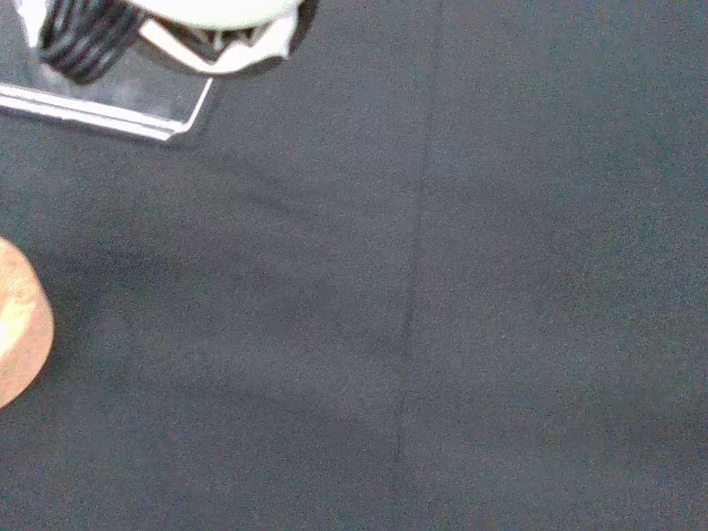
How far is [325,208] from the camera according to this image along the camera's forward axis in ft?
1.176

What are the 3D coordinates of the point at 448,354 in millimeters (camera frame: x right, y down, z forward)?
(43, 41, 317)

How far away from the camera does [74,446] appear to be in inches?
10.48

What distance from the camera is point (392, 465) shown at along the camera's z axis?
281 millimetres

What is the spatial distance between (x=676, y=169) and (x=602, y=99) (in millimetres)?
69

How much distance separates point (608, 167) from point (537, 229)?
0.254ft

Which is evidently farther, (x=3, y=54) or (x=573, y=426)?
(x=3, y=54)

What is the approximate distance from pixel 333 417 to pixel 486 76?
0.868ft

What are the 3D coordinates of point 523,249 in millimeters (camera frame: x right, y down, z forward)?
(89, -9, 363)

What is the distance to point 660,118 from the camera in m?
0.449

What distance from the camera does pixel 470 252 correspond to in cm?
35.6

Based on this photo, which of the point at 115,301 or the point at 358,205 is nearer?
the point at 115,301

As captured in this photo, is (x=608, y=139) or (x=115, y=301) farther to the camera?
(x=608, y=139)

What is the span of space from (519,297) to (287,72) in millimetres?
199

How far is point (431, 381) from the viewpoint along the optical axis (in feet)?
1.008

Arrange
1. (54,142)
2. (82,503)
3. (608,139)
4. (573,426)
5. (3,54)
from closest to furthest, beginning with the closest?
(82,503) < (573,426) < (54,142) < (3,54) < (608,139)

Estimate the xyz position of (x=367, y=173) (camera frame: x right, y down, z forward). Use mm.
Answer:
(6, -53, 379)

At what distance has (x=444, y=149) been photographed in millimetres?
399

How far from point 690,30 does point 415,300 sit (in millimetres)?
354

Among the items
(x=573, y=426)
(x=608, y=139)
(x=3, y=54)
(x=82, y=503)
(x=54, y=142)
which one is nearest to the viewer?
(x=82, y=503)

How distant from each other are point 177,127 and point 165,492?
20.1 cm

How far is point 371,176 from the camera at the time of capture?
37.7 centimetres

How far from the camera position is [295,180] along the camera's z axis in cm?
36.7
